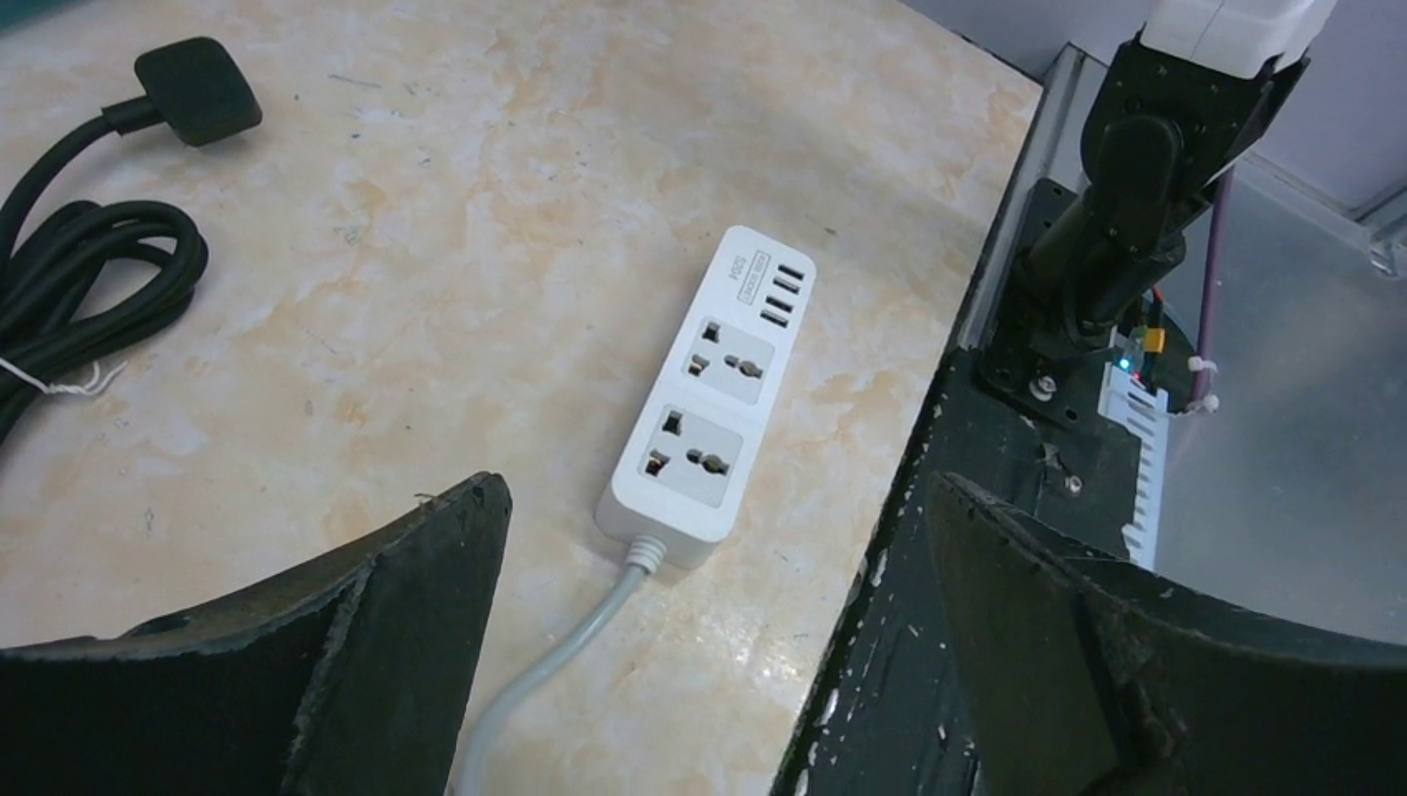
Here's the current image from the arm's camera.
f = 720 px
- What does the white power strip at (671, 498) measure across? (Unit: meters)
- Probably around 0.048 meters.
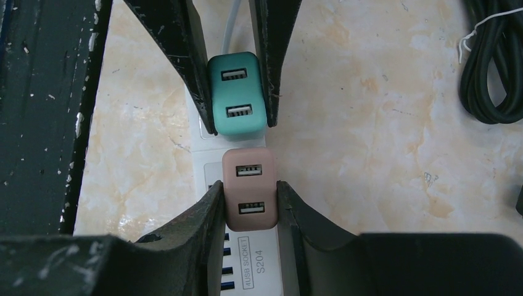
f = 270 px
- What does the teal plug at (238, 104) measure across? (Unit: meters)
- Probably around 0.024 meters.
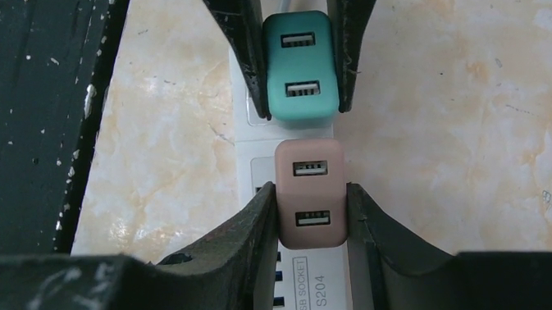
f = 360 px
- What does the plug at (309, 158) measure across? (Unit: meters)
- Probably around 0.025 meters.
